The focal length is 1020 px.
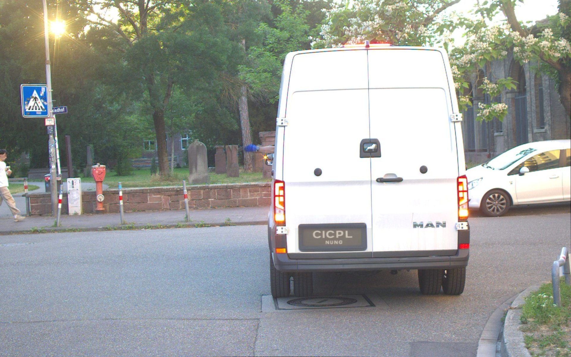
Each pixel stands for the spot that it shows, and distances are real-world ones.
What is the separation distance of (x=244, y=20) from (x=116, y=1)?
27.0 ft

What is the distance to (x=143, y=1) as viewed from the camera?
51.7 metres

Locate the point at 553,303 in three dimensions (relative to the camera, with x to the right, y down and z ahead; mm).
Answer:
(2268, 1069, 8548)

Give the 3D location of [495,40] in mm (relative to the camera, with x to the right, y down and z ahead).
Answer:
(4642, -2923, 22375)

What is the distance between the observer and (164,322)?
31.0 feet

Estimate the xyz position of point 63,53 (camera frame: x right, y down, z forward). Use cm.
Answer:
(-903, -494, 4181)

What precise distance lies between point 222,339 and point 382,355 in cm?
144

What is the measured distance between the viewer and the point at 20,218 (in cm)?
2605

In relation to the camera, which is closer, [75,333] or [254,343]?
[254,343]

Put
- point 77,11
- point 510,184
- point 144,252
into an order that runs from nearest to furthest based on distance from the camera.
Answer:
1. point 144,252
2. point 510,184
3. point 77,11

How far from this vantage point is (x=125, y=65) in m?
42.2

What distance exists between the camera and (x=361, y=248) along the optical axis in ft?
31.9

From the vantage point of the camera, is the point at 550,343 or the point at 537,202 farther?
the point at 537,202

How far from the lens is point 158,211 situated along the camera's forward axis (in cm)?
2575

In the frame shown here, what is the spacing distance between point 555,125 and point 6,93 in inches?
1505

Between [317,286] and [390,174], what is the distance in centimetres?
169

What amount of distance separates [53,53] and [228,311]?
33.7 metres

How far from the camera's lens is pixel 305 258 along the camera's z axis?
32.0 ft

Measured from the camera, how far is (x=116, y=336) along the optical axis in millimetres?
8715

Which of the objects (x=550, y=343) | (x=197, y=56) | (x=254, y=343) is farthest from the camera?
(x=197, y=56)

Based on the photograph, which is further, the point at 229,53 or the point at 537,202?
the point at 229,53

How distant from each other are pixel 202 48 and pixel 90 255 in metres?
25.2

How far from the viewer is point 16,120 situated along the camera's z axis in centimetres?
6892
